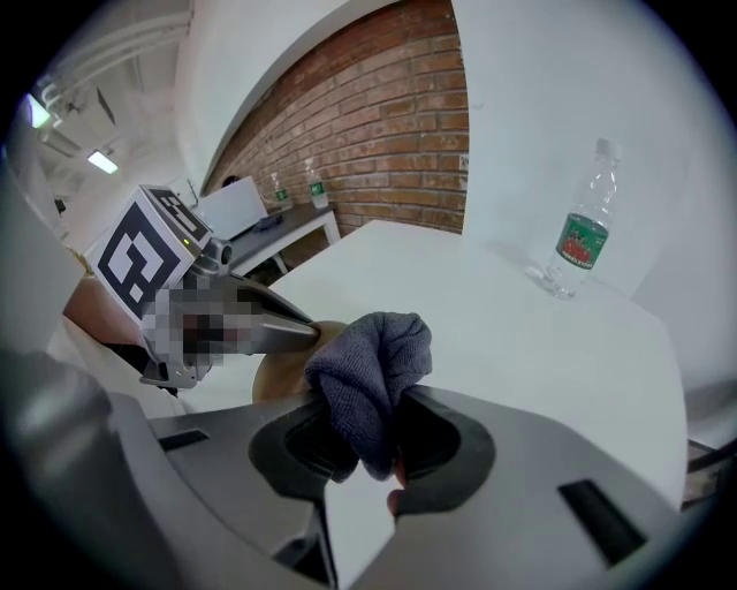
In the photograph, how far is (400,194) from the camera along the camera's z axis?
0.57 meters

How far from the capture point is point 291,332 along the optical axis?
145 millimetres

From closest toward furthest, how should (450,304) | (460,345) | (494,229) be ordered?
(460,345) < (450,304) < (494,229)

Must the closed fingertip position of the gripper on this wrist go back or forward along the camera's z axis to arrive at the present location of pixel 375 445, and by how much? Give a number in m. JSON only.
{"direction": "back", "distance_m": 0.032}

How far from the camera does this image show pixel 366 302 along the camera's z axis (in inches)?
10.07

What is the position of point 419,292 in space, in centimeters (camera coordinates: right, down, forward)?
(7.0, -0.5, 25.3)

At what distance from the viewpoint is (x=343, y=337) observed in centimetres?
10.1

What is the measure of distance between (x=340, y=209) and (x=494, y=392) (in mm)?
883

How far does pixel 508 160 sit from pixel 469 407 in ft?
1.21

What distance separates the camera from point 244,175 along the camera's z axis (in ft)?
3.85

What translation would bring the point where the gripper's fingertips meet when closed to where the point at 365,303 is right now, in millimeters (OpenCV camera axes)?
(-3, -41, 148)

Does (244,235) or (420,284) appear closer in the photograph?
(420,284)

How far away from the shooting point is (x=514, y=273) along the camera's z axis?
0.798 ft

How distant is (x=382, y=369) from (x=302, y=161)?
1025mm

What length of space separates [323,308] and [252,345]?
0.14 meters

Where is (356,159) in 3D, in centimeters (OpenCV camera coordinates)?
(-6.1, -52.2, 57.0)

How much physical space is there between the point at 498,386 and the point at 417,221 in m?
0.59

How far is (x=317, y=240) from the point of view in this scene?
1076mm

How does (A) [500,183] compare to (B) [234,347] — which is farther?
(A) [500,183]

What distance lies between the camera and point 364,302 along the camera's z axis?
0.842 ft

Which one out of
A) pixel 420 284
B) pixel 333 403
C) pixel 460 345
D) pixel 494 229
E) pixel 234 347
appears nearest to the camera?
pixel 333 403

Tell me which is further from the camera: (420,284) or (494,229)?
(494,229)

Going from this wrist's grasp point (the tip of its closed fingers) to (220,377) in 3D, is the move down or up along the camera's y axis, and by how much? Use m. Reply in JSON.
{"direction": "down", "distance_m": 0.067}

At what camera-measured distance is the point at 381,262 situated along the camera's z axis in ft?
1.06

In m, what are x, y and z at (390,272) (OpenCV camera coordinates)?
(0.032, -0.039, 0.296)

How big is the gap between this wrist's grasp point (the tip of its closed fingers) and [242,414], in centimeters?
7.1

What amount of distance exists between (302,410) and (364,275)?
251mm
